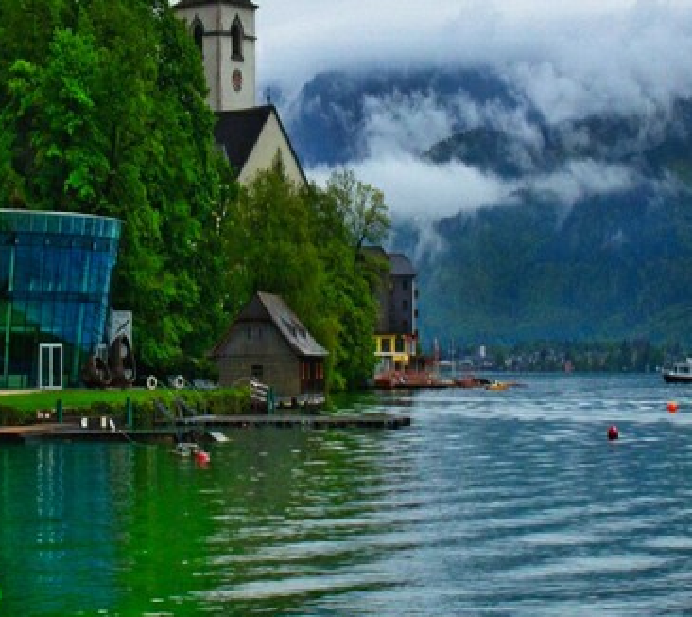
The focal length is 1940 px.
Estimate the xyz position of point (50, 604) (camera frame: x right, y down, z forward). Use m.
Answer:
(-5.43, 5.44, 35.60)

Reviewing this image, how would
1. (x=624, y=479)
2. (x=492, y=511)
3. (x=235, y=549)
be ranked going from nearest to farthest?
(x=235, y=549), (x=492, y=511), (x=624, y=479)

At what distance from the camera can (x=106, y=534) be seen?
47.7 meters

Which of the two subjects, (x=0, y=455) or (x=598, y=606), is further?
(x=0, y=455)

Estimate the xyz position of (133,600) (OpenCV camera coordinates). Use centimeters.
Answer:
(-398, 546, 3635)

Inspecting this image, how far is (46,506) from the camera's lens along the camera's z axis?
2133 inches

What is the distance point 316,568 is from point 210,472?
94.2ft

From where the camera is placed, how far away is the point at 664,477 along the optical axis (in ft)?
240

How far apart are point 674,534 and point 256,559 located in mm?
13996

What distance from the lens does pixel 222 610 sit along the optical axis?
1389 inches

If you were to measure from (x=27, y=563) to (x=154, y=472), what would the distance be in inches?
1099

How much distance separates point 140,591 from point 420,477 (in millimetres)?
32517

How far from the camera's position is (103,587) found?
3803 cm

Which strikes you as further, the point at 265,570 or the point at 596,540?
the point at 596,540

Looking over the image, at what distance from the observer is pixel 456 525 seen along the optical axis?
52.7m

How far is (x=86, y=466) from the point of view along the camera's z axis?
70298 millimetres

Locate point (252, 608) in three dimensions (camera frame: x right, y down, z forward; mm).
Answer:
(-1715, 5456, 35569)

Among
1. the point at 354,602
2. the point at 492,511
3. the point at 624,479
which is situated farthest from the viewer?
the point at 624,479

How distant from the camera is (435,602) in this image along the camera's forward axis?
37439mm

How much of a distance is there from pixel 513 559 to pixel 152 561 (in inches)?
338

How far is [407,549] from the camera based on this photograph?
46394 millimetres

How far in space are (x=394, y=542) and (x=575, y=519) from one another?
947cm

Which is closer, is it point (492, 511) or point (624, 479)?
point (492, 511)
